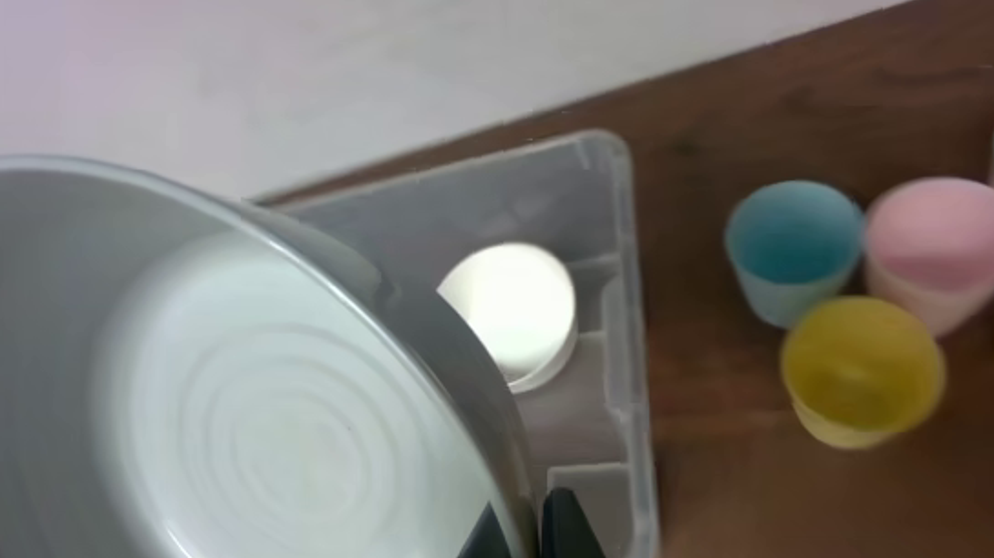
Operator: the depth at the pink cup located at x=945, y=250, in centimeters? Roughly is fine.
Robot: 35cm
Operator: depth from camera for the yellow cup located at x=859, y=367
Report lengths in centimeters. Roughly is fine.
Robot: 36cm
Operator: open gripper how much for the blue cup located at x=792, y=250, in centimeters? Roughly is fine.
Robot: 8cm
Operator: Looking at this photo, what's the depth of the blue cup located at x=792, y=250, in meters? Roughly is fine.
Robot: 0.38m
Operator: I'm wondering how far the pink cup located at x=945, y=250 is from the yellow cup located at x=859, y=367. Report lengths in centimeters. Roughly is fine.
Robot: 8cm
